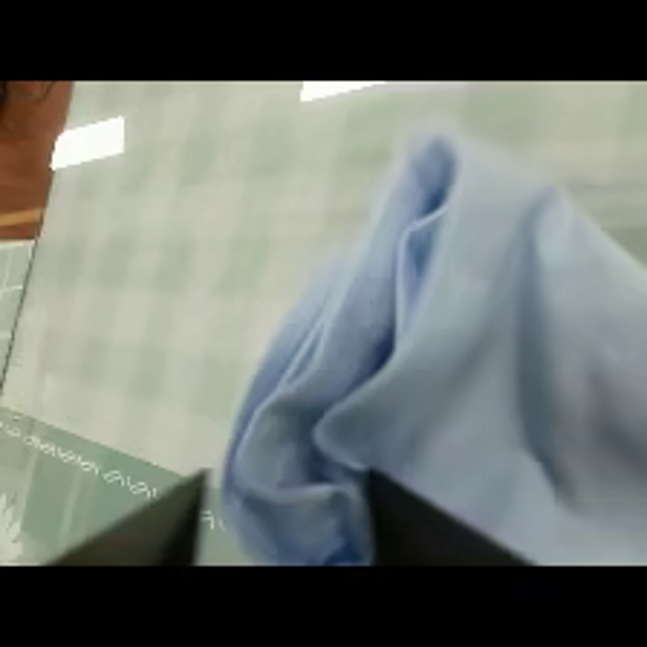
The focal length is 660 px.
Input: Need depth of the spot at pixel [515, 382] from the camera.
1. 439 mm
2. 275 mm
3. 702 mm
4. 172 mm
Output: 2
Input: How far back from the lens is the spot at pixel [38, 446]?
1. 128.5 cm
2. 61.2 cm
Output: 2
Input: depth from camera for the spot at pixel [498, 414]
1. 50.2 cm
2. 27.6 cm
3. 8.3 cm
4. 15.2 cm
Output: 2
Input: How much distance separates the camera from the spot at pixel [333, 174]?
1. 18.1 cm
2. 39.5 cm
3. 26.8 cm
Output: 2
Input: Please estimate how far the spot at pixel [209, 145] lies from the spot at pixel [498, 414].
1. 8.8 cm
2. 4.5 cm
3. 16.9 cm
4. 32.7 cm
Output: 4
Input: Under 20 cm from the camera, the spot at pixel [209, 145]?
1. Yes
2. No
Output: 2
